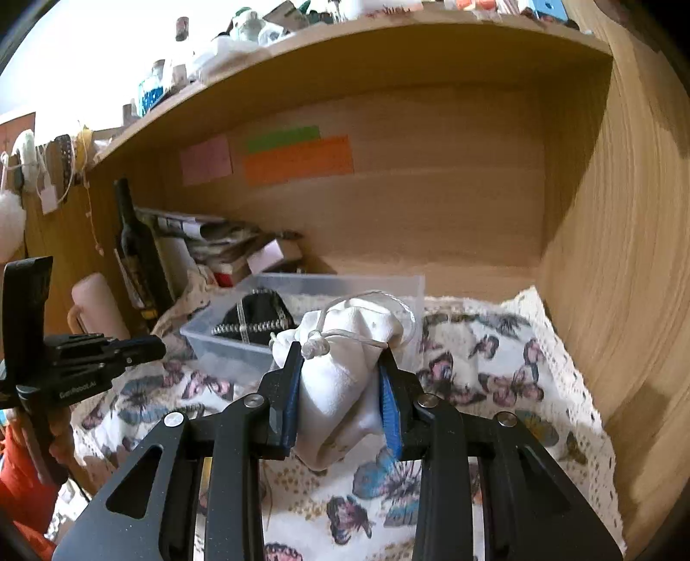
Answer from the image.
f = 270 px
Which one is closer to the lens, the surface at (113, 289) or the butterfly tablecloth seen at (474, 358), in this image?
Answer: butterfly tablecloth seen at (474, 358)
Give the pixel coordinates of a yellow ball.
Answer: Yellow ball not visible.
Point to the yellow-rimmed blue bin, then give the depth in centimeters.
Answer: Can't see any yellow-rimmed blue bin.
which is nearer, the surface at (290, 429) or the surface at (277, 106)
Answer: surface at (290, 429)
